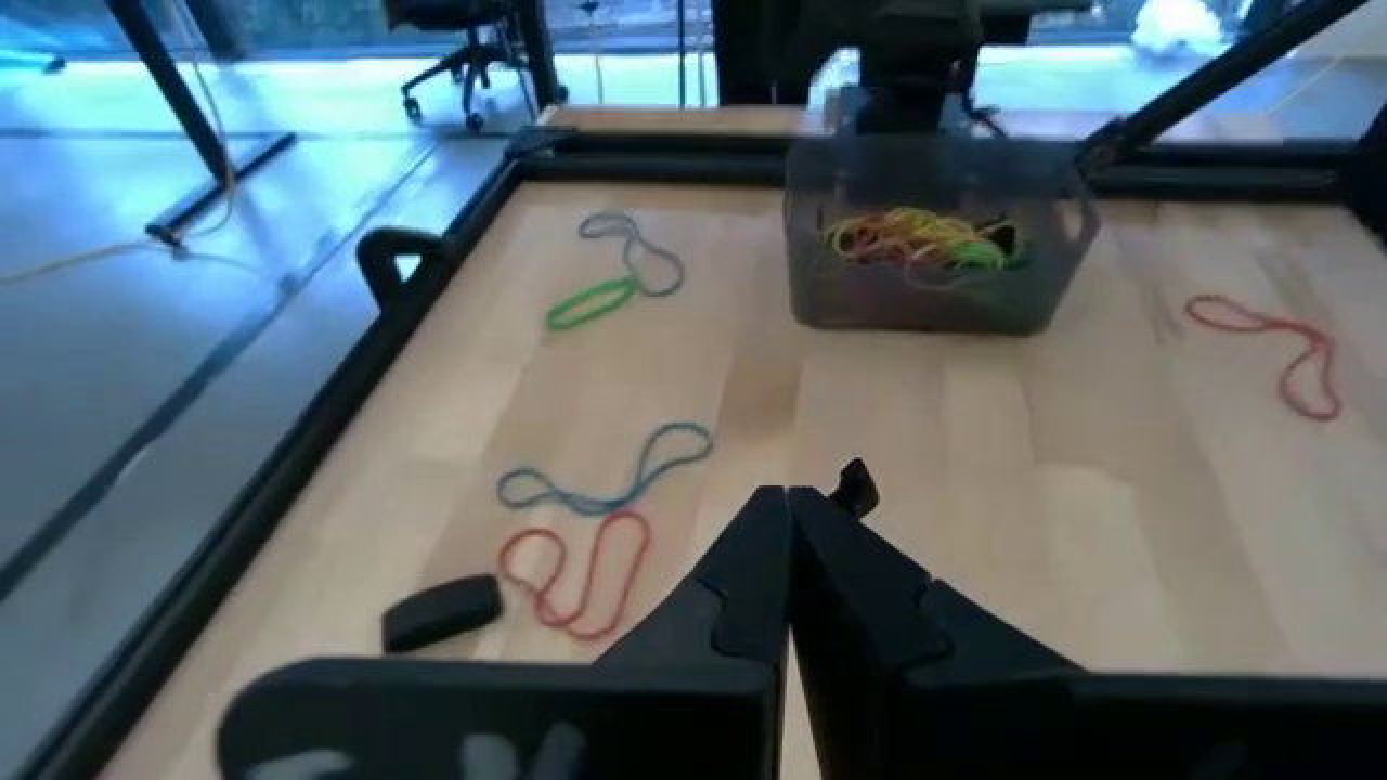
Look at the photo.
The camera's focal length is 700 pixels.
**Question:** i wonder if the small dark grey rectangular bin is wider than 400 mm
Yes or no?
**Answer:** no

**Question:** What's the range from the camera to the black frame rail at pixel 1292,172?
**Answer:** approx. 577 mm

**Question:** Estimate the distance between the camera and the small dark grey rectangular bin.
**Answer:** approx. 545 mm

